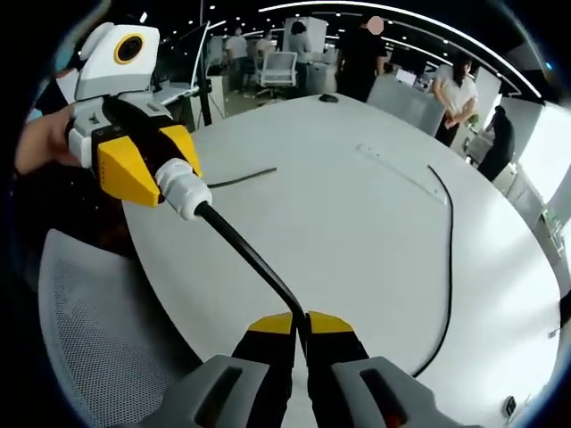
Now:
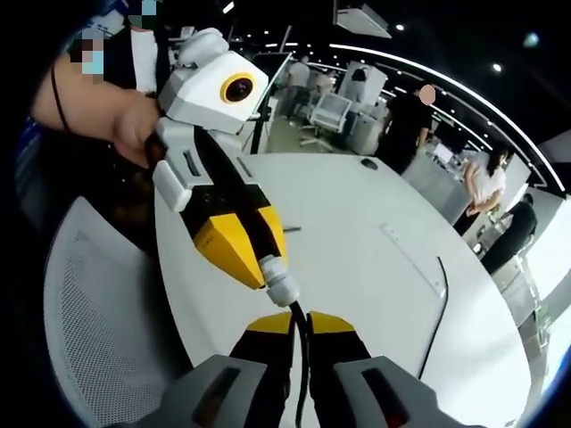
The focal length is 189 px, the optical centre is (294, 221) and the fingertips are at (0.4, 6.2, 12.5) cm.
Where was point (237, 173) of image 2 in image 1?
[142, 112]
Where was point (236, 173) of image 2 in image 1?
[141, 112]
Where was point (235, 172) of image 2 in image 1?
[139, 112]
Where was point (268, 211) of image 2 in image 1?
[173, 129]
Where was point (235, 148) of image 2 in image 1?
[147, 98]
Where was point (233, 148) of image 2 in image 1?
[143, 99]
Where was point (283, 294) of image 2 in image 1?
[179, 195]
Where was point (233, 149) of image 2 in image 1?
[143, 100]
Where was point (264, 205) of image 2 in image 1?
[168, 125]
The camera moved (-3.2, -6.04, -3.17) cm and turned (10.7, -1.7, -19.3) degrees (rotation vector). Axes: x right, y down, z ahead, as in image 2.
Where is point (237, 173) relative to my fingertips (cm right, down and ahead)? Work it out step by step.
In image 1: (142, 112)
Lens distortion: too large to triangulate
Depth by eye ≈ 13.4 cm
Right of the camera ≈ -4.2 cm
Down from the camera ≈ -3.6 cm
From the fingertips = (right, down, depth) - fingertips = (-4.2, -3.6, 13.4) - (0.4, 6.2, 12.5) = (-4.6, -9.8, 0.9) cm
Between the fingers? no
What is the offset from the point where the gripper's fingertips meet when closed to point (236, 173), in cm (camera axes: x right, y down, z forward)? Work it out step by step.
In image 1: (141, 112)
Lens distortion: too large to triangulate
Depth by eye ≈ 13.3 cm
Right of the camera ≈ -4.3 cm
Down from the camera ≈ -3.6 cm
From the fingertips = (right, down, depth) - fingertips = (-4.3, -3.6, 13.3) - (0.4, 6.2, 12.5) = (-4.7, -9.8, 0.8) cm
Between the fingers? no
